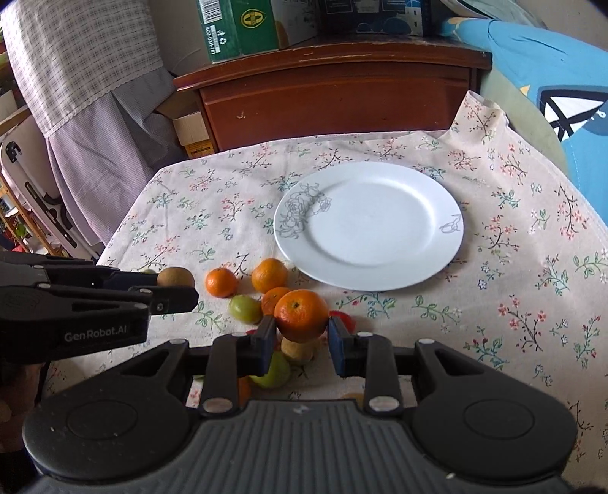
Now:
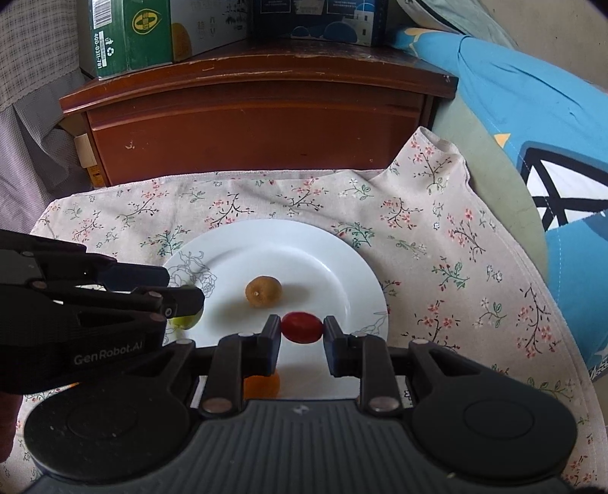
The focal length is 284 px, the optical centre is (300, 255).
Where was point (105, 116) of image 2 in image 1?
[218, 93]
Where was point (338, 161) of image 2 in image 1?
[411, 124]
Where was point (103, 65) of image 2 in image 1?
[217, 51]
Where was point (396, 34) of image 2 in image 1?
[442, 24]
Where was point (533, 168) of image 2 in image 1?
[546, 104]
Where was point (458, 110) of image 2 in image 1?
[495, 76]
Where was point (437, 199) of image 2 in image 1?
[489, 146]
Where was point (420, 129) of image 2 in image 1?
[469, 92]
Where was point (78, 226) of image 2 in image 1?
[194, 181]
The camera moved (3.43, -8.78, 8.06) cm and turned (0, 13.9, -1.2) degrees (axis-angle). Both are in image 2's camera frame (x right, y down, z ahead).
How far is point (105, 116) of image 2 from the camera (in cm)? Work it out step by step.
Match in image 1: (218, 93)
Lens distortion: too large to triangulate
Depth ~ 26.5 cm
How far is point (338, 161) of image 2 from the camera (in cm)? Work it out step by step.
Match in image 1: (411, 124)
Lens distortion: too large to triangulate
Depth ~ 34.8 cm
